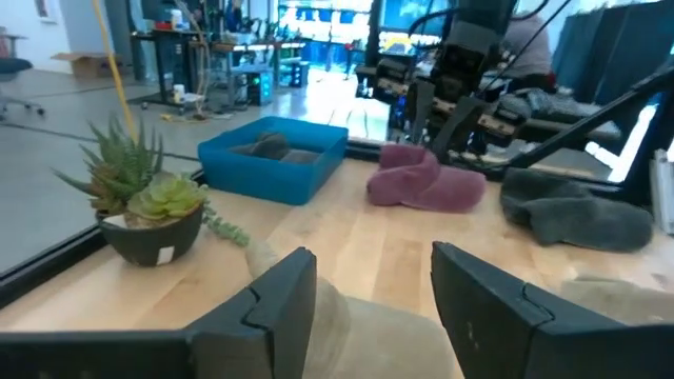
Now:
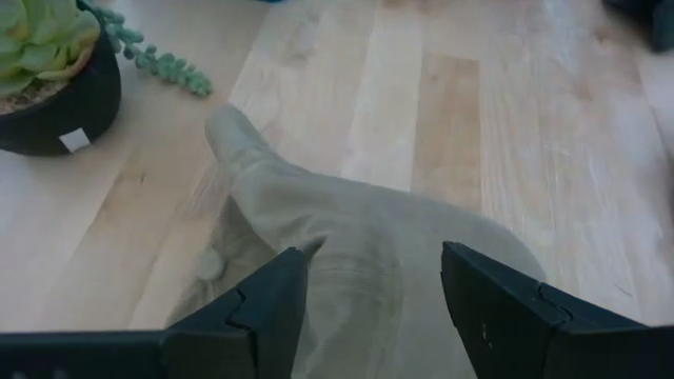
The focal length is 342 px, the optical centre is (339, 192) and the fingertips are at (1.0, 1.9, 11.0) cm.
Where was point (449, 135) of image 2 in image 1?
[399, 277]
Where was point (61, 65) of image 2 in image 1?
[182, 209]
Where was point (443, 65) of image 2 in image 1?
[398, 243]
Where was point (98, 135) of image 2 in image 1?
[176, 257]
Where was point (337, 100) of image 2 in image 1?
[327, 254]
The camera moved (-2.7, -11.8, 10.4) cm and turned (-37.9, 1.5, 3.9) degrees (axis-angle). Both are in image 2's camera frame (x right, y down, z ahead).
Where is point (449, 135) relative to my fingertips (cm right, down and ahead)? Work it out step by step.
Match in image 1: (399, 277)
Lens distortion: small
Without the rotation = (399, 277) rotated by (37.9, -1.5, -3.9) degrees = (391, 36)
Shift in y = 36 - 135 = -99 px
Pixels from centre = 36 - 192 = -156 px
Depth = (focal length * move down - pixels from centre * move ahead) / shift = (342 * (-11.8) - (-156) * 10.4) / (-99) = (-4035.6 - (-1622.4)) / (-99) = -2413.2 / (-99) = 24.4 cm
Right of the camera = (x - centre x) * depth / focal length = (449 - 339) * 24.4 / 342 = 7.8 cm
Down from the camera = (y - centre y) * depth / focal length = (135 - 192) * 24.4 / 342 = -4.1 cm
From the fingertips = (right, down, depth) - fingertips = (7.8, -4.1, 24.4) - (1.0, 1.9, 11.0) = (6.8, -6.0, 13.4) cm
Between the fingers? no
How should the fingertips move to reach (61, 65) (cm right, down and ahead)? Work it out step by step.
Match in image 1: (182, 209)
Lens distortion: small
Without the rotation = (182, 209) rotated by (37.9, -1.5, -3.9) degrees = (130, -34)
Shift in y = -34 - 65 = -99 px
Pixels from centre = -34 - 192 = -226 px
Depth = (focal length * move down - pixels from centre * move ahead) / shift = (342 * (-11.8) - (-226) * 10.4) / (-99) = (-4035.6 - (-2350.4)) / (-99) = -1685.2 / (-99) = 17.0 cm
Right of the camera ≈ -14.0 cm
Down from the camera ≈ -6.4 cm
From the fingertips = (right, down, depth) - fingertips = (-14.0, -6.4, 17.0) - (1.0, 1.9, 11.0) = (-15.0, -8.3, 6.0) cm
Between the fingers? no
